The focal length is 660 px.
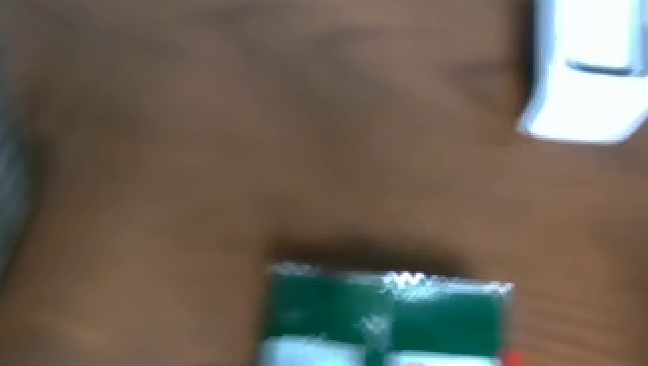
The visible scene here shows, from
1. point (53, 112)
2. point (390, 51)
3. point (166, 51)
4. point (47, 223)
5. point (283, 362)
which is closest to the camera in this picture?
point (283, 362)

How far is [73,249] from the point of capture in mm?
423

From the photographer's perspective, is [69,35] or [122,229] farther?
[69,35]

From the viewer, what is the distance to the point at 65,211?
1.420 ft

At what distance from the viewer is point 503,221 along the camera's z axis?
19.08 inches

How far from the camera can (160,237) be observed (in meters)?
0.436

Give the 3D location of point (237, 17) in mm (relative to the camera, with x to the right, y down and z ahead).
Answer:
(-67, -129, 517)

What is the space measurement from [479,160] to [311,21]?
0.569 ft

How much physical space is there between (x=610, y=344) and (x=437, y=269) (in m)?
0.138

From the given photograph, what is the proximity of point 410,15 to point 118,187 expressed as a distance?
0.902 feet

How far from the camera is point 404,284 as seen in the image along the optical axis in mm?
394

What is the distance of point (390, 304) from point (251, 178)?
139 mm

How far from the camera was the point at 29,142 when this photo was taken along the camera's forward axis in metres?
0.447

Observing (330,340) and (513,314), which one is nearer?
(330,340)

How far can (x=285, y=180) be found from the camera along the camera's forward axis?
1.534ft

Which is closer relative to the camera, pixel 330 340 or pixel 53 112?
pixel 330 340

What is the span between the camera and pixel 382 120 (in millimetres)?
503

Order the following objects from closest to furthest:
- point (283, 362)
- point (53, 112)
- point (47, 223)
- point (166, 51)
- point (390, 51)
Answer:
point (283, 362), point (47, 223), point (53, 112), point (166, 51), point (390, 51)

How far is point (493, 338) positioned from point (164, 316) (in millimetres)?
202

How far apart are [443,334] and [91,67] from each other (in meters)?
0.305

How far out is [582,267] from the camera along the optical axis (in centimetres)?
48.0

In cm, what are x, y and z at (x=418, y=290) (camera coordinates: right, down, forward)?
(5.8, 6.5, 39.3)

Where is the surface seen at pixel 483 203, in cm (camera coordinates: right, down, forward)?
(12.1, 1.5, 48.8)
